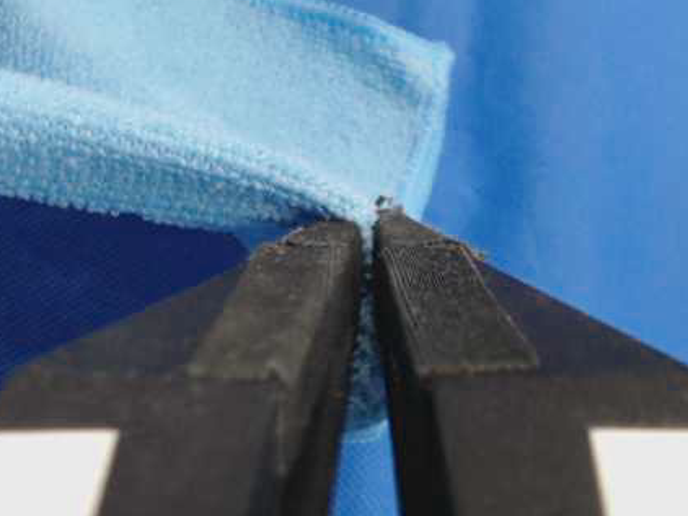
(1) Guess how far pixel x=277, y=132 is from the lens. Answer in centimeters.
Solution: About 19.0 centimeters.
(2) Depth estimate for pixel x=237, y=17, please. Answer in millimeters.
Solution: 203 millimeters or so.
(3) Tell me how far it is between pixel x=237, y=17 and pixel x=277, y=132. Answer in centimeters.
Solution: 2.9 centimeters or so.
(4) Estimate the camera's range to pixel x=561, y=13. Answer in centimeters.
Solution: About 23.3 centimeters.
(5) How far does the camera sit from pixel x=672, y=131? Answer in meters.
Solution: Looks like 0.231 meters.
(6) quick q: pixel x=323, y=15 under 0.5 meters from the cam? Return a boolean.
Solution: true
